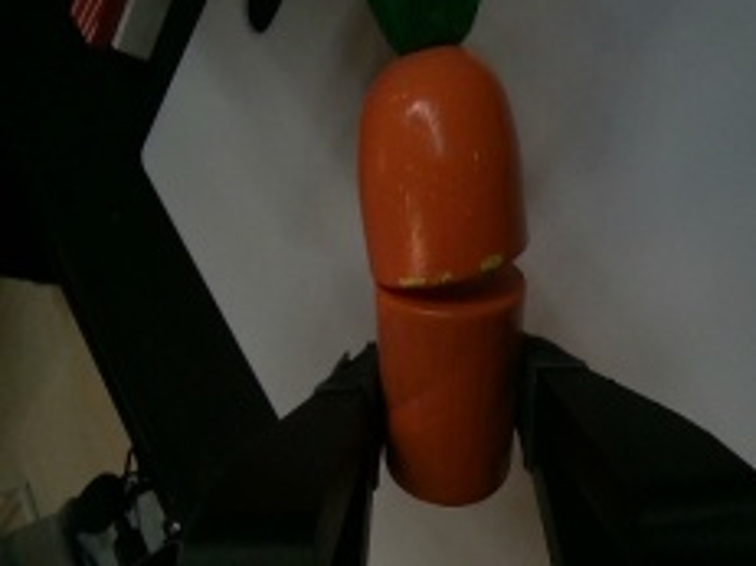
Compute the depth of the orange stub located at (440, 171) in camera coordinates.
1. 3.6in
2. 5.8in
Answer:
1. 3.6in
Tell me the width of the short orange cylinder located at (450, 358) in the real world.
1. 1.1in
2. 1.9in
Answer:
1. 1.1in
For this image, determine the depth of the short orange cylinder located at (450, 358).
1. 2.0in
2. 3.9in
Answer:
2. 3.9in
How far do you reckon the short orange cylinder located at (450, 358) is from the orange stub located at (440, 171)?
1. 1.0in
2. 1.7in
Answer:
1. 1.0in
